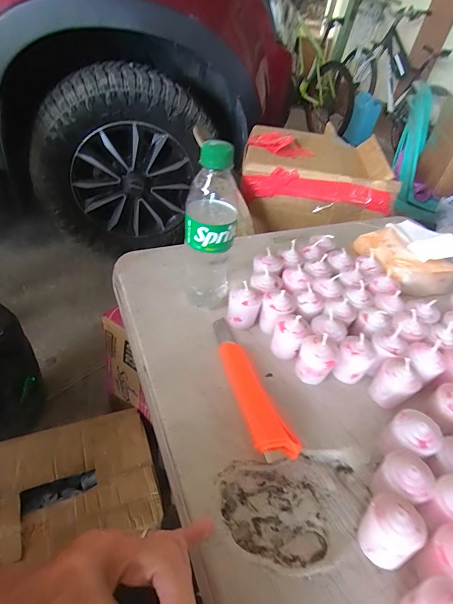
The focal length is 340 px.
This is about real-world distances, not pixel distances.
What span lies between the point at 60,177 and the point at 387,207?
121.7 centimetres

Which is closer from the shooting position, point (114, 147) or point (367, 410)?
point (367, 410)

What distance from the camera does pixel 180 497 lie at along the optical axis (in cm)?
28.6

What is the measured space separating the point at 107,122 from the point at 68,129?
14.8 cm

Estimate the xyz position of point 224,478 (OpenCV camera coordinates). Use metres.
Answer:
(-0.002, 0.150, 0.289)

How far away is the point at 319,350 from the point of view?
34.4cm

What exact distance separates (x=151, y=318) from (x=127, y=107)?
44.57 inches

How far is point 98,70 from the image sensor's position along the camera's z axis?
3.966 feet

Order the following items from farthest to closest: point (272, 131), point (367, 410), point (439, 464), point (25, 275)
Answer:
point (25, 275) > point (272, 131) > point (367, 410) > point (439, 464)

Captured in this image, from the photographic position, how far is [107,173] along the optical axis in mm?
1412

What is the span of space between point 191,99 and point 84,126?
418 millimetres

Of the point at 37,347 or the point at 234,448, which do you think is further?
the point at 37,347

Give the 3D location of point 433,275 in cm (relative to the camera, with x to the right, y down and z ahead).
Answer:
(29.4, -3.7, 48.4)

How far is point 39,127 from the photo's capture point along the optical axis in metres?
1.23

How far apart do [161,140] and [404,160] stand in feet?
3.70

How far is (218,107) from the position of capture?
1464 millimetres

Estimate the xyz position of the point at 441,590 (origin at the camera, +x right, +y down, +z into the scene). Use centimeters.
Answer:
(13.5, 18.1, 21.4)

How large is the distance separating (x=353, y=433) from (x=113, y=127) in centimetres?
136.4

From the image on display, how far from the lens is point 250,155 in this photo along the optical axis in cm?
78.4

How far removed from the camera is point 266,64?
62.11 inches

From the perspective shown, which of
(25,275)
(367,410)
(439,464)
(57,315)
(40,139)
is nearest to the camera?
(439,464)

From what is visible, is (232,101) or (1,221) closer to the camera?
(232,101)

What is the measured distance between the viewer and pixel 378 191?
74.9 centimetres
